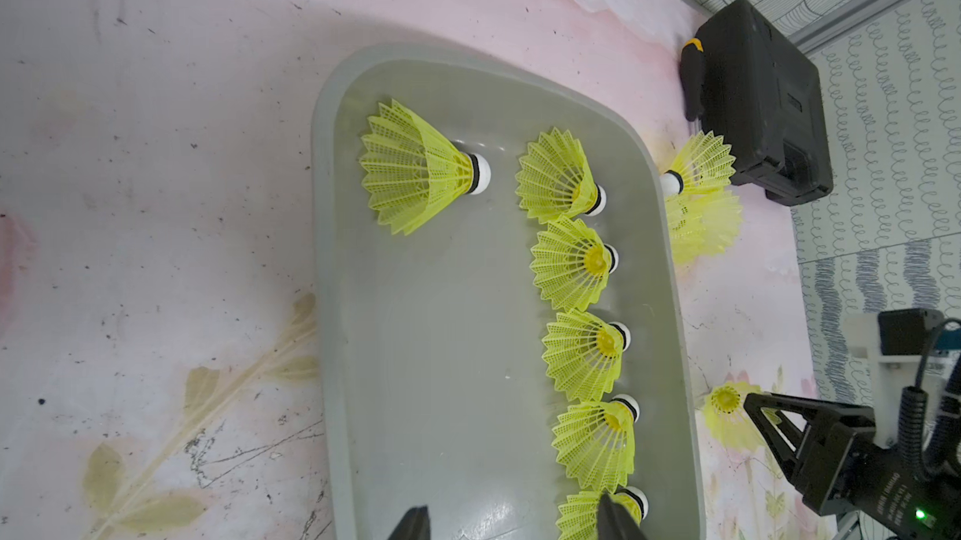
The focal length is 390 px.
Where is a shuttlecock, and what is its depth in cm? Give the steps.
Pixel: (417, 169)
Opposite edges: (381, 224), (440, 133)
Size in the image = √((440 − 381)² + (224 − 133)²) = 108 px
True size ≈ 6.3 cm
Depth = focal length × true size ÷ size in the image = 390 × 6.3 ÷ 108 = 22.8 cm
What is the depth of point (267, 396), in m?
0.201
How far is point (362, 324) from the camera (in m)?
0.228
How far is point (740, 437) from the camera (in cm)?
45.6
